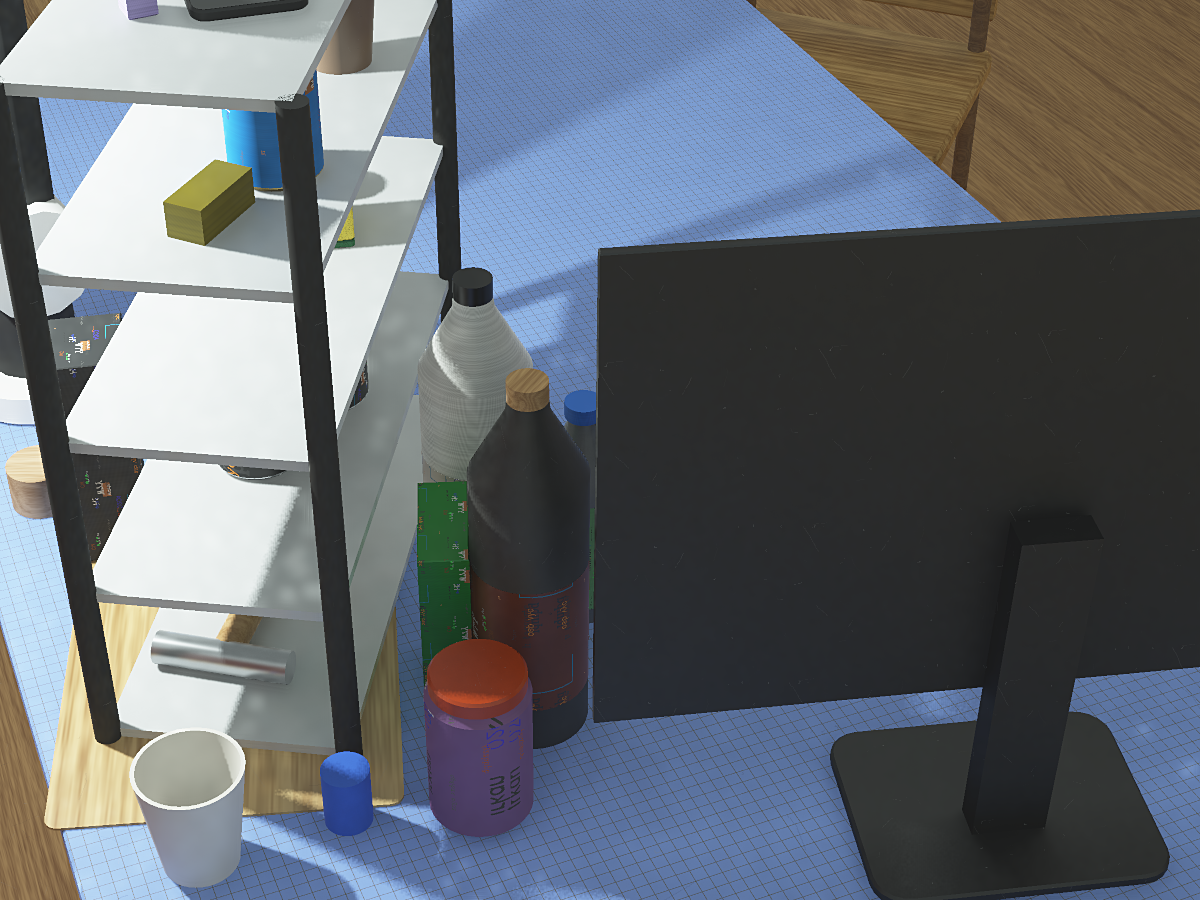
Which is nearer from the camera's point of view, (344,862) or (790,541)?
(790,541)

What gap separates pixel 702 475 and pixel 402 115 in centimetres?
121.3

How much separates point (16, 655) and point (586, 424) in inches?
19.51

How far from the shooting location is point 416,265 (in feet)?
6.92

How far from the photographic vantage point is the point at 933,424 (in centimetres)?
127.3

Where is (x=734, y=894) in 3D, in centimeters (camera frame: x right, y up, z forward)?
(9.5, -31.4, 143.6)

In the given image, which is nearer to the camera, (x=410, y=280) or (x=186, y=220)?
(x=186, y=220)

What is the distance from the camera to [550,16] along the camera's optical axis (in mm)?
2598

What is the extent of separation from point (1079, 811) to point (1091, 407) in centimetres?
36.0

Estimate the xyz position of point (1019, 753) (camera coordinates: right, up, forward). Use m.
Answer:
(0.294, -0.213, 1.426)

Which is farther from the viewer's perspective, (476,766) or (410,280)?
(410,280)

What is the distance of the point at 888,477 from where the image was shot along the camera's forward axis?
4.244 feet

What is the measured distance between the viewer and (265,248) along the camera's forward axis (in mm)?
1334

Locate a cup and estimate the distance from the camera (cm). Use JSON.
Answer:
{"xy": [190, 780], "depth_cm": 145.2}

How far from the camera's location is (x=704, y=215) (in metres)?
2.20

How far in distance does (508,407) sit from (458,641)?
0.678 feet

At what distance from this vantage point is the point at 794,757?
1545 mm

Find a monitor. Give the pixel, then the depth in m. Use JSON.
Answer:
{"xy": [912, 517], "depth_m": 1.317}

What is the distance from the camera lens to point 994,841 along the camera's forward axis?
4.807ft
